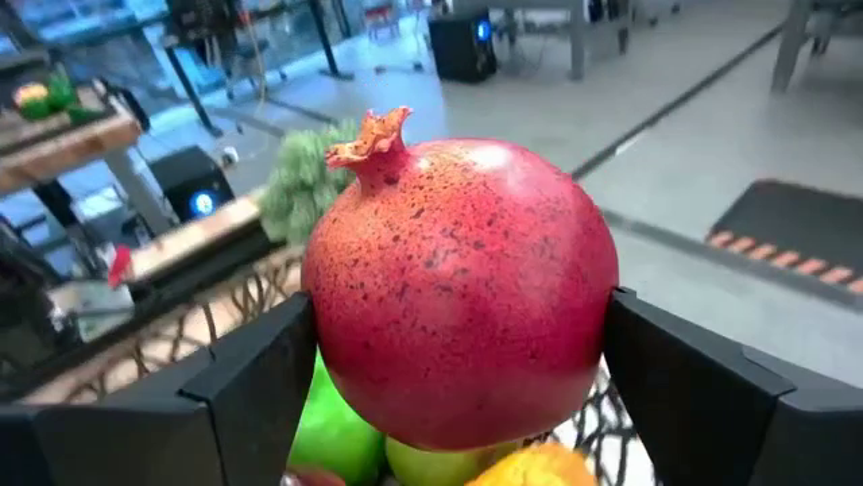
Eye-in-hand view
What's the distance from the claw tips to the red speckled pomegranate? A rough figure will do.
About 1 inch
